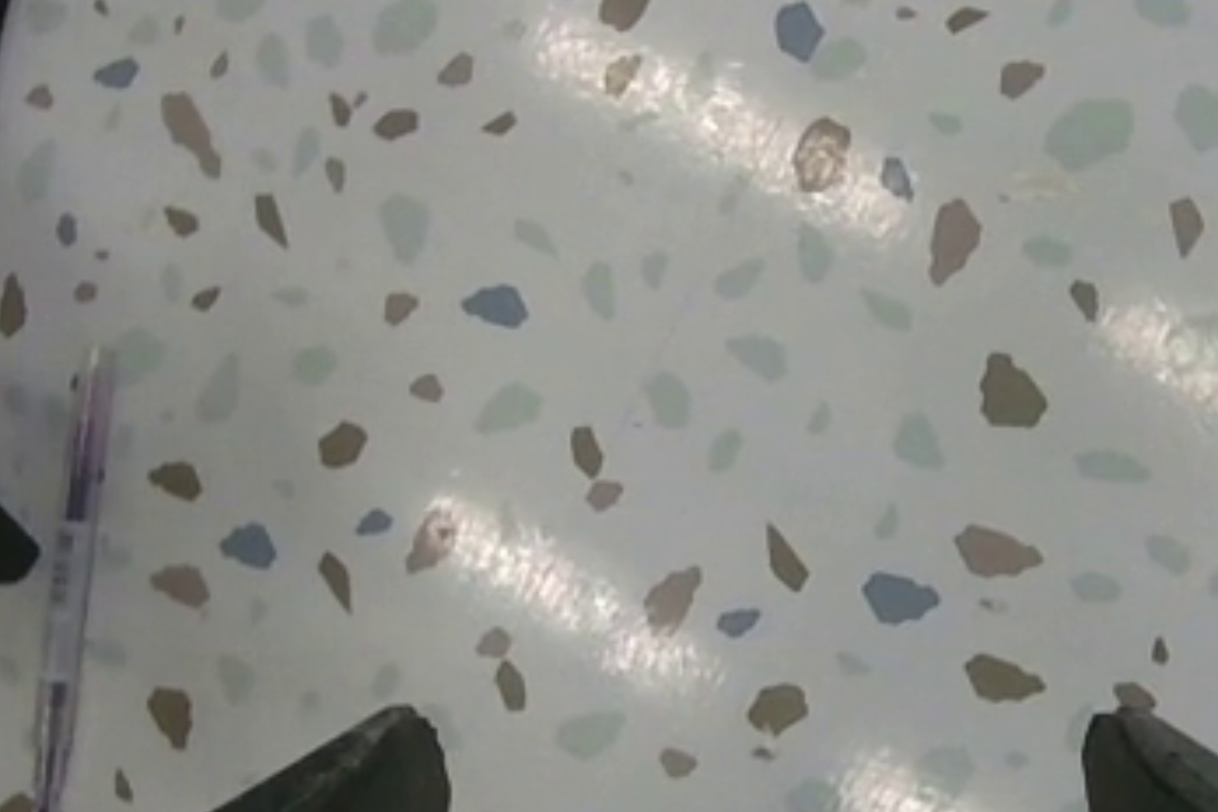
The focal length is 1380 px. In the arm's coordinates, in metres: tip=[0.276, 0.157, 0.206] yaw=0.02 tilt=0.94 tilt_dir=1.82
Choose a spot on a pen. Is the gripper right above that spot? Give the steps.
Pen: at (96, 386)
Where the gripper would land: (1004, 656)
Error right in the picture ≈ -0.272 m
Error up in the picture ≈ 0.077 m
Picture right, in the arm's axes = (cos(yaw), sin(yaw)) = (cos(0.02), sin(0.02)) = (1.000, 0.020)
Picture up, in the arm's axes = (-sin(yaw), cos(yaw)) = (-0.020, 1.000)
Move = error right × picture right + error up × picture up = -0.272 × (1.000, 0.020) + 0.077 × (-0.020, 1.000) = (-0.274, 0.072) m
Target = tip + move = (0.276, 0.157) + (-0.274, 0.072) = (0.002, 0.229) m
Distance to move = √((-0.274)² + 0.072²) = 0.283 m
Lined up (within 0.02 m)? 0.283 ≥ 0.02, so no
